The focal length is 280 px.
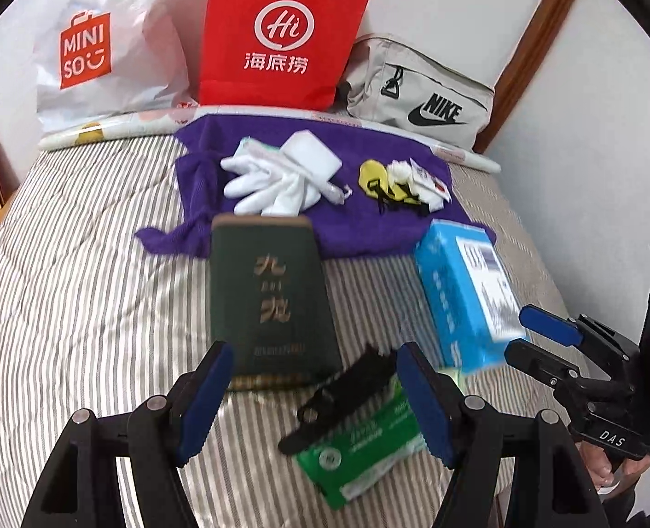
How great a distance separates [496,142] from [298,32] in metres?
0.632

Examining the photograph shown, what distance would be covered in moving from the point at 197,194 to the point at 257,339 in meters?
0.153

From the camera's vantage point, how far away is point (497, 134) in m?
0.640

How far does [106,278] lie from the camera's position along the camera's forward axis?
0.652 ft

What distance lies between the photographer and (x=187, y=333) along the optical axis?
0.201 metres

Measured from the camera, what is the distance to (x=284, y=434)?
18.1 cm

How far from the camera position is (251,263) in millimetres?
181

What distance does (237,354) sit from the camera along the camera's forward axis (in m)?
0.146

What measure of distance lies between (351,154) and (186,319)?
1.027 ft

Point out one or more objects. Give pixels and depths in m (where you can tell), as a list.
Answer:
- purple towel [201, 191]: 0.236 m
- green tissue pack [367, 450]: 0.179 m
- striped bed [66, 298]

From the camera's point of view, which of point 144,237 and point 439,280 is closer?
point 144,237

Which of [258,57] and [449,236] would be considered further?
[258,57]

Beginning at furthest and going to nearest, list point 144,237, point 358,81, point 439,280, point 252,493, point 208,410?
point 358,81 → point 439,280 → point 144,237 → point 252,493 → point 208,410

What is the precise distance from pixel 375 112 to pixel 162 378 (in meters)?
0.485

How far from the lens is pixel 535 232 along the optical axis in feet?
1.912

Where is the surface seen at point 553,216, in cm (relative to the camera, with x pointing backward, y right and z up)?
(-52.7, 56.9, 12.4)

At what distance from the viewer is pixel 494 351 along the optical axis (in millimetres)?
206

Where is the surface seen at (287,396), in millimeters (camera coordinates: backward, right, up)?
(-198, -28, -101)
